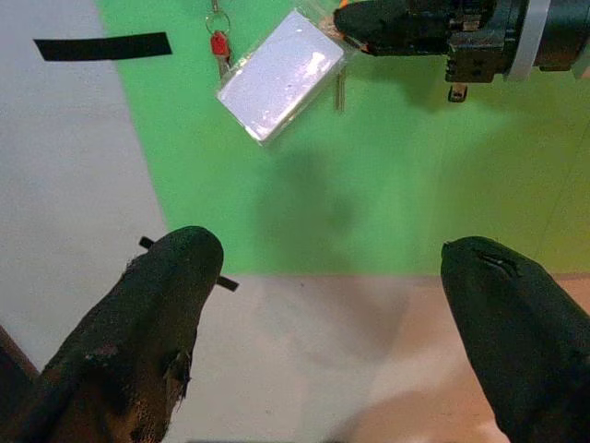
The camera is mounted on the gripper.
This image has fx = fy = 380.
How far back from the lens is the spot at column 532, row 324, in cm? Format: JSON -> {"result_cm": 6.6}
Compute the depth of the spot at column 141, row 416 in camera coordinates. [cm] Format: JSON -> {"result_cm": 6.4}
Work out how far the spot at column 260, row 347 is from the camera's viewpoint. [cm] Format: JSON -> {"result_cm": 52.1}
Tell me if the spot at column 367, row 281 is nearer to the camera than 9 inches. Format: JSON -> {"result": false}
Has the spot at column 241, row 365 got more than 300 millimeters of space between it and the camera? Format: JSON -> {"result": true}
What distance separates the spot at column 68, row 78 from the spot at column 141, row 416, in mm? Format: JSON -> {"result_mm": 346}
